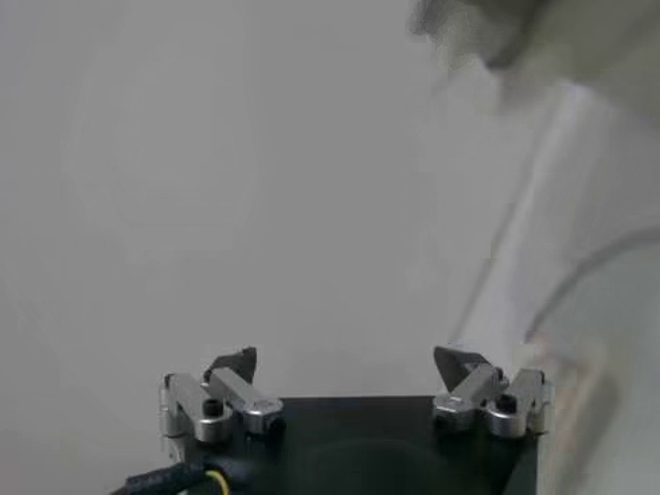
(1) From the camera, how far is the surface at [448, 89]? Tell me briefly.
Solution: 62.3 cm, roughly.
(2) The surface at [40, 167] is how far from the surface at [26, 188]? Answer in a sentence.
Solution: They're about 4.4 cm apart.
(3) Find the depth of the surface at [40, 167]. Tell me briefly.
Solution: Depth: 68.1 cm.
(4) Who is nearer to the camera, the surface at [26, 188] or the surface at [442, 471]? Tell me briefly.
Solution: The surface at [442, 471].
